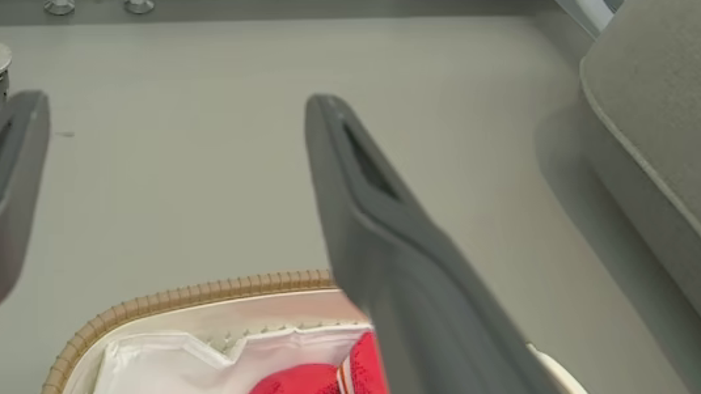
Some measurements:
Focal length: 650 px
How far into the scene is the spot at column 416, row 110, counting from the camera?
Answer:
0.788m
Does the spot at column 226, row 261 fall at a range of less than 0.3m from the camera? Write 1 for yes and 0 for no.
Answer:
0
